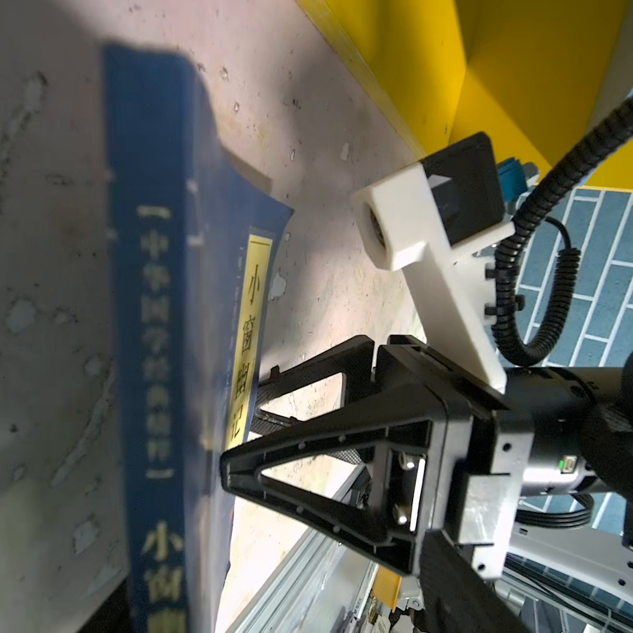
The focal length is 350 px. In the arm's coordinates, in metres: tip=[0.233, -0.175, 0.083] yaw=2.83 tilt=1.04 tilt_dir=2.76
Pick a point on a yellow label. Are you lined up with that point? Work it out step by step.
Yellow label: at (257, 258)
Where the gripper would land if lowered vertically: (121, 448)
Error right in the image ≈ 0.072 m
Error up in the image ≈ 0.045 m
Image right, in the arm's axes = (cos(yaw), sin(yaw)) = (cos(2.83), sin(2.83)) = (-0.952, 0.307)
Image up, in the arm's axes = (-sin(yaw), cos(yaw)) = (-0.307, -0.952)
Move = error right × image right + error up × image up = 0.072 × (-0.952, 0.307) + 0.045 × (-0.307, -0.952) = (-0.082, -0.021) m
Target = tip + move = (0.233, -0.175) + (-0.082, -0.021) = (0.151, -0.196) m
Distance to move = √((-0.082)² + (-0.021)²) = 0.085 m
Lined up (within 0.02 m)? 0.085 ≥ 0.02, so no
